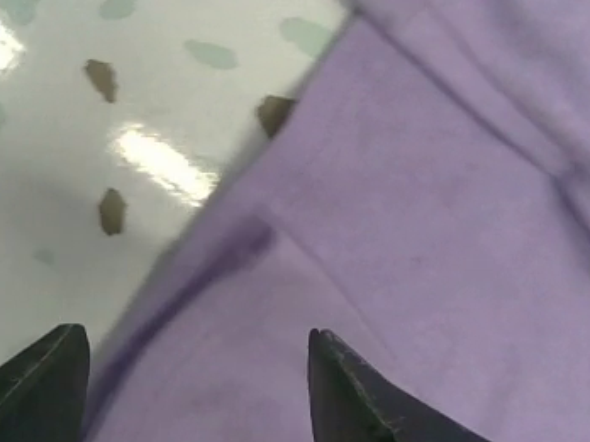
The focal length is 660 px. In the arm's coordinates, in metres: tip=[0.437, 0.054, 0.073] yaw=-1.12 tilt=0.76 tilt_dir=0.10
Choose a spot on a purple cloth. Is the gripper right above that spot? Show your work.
Purple cloth: at (506, 193)
Where the gripper would land: (147, 289)
Error right in the image ≈ 0.128 m
Error up in the image ≈ 0.027 m
Image right, in the arm's axes = (cos(yaw), sin(yaw)) = (cos(-1.12), sin(-1.12)) = (0.436, -0.900)
Image up, in the arm's axes = (-sin(yaw), cos(yaw)) = (0.900, 0.436)
Move = error right × image right + error up × image up = 0.128 × (0.436, -0.900) + 0.027 × (0.900, 0.436) = (0.080, -0.103) m
New position = tip + move = (0.437, 0.054) + (0.080, -0.103) = (0.517, -0.049) m
Distance to move = √(0.080² + (-0.103)²) = 0.130 m
Lined up (within 0.02 m)? 0.130 ≥ 0.02, so no
